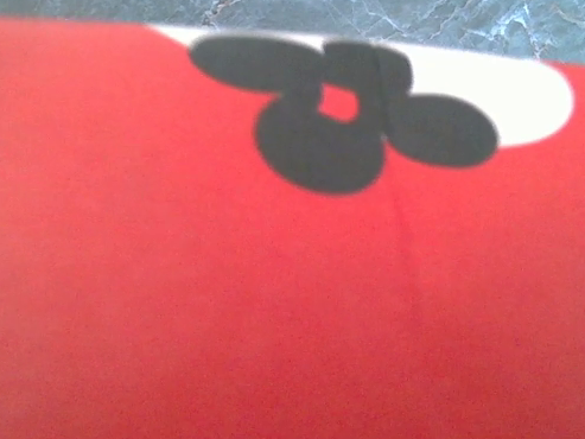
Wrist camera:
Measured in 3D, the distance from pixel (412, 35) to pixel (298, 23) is 0.059m.
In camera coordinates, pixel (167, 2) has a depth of 0.226m.
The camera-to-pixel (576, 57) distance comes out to 0.247m.
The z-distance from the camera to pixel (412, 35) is 0.238m.
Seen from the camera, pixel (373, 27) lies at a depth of 0.236m.
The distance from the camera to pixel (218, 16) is 0.229m.
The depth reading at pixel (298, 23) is 0.232m.
